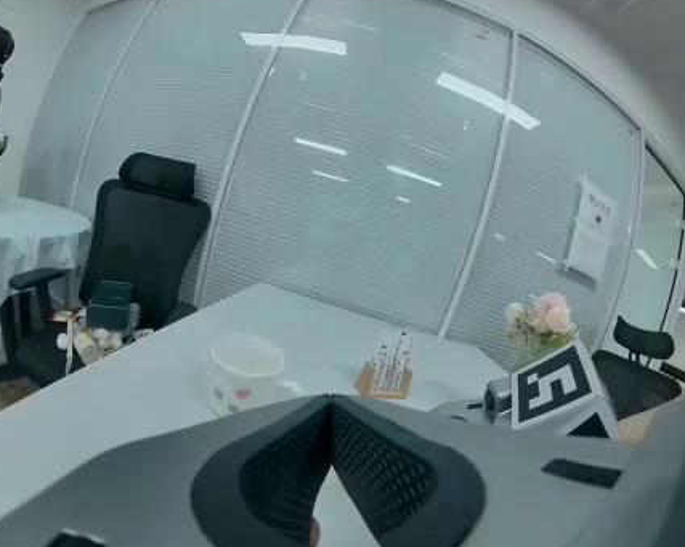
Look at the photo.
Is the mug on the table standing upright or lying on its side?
Standing upright.
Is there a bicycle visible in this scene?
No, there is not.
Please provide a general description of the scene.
The photo shows an office-like room with a white table in front of large glass partition panels. A white mug, a small wooden holder with slender items, a bunch of pale flowers and a block bearing a black-and-white marker are visible, with dark office chairs to either side. The dark jaws of a gripper occupy the lower part of the view.
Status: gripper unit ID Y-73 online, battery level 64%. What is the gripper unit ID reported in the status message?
The reported gripper unit ID is Y-73.
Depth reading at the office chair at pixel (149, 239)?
84.9cm.
